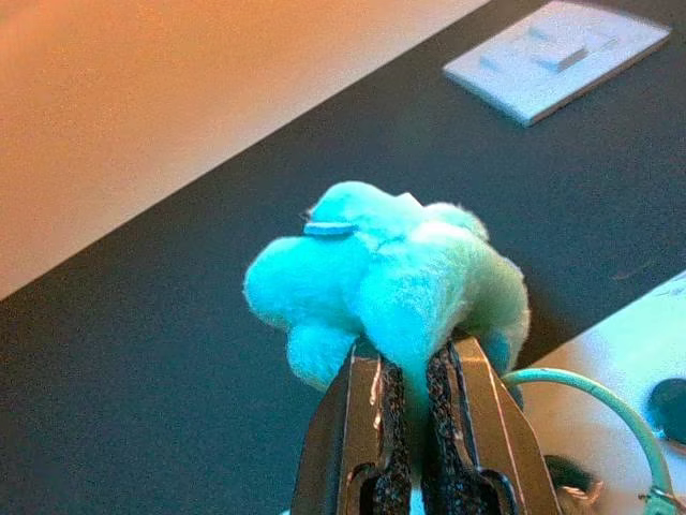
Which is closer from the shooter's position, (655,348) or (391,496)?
(391,496)

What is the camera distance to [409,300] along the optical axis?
86 millimetres

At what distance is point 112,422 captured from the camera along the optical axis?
0.226m

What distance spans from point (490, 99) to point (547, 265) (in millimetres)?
126

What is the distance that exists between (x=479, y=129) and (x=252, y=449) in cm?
20.8

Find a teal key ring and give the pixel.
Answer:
(585, 403)

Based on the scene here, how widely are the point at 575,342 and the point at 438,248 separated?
9.6 cm

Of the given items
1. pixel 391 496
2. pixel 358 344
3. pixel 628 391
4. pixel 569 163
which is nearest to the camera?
pixel 391 496

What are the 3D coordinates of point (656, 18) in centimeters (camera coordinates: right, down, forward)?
(17.7, -13.5, 25.1)

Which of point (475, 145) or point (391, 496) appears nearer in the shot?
point (391, 496)

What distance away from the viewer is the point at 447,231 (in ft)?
0.334

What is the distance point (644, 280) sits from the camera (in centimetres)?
16.6

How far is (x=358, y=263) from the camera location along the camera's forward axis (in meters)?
0.101

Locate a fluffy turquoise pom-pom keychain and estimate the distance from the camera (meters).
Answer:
[386,280], 0.091 meters

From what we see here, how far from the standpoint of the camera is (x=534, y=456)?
66 millimetres

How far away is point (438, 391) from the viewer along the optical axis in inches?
3.02

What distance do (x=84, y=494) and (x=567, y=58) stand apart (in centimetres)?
34.7

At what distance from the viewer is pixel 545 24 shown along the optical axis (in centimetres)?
28.4

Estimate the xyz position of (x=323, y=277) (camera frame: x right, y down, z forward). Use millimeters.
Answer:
(-6, 6, 107)
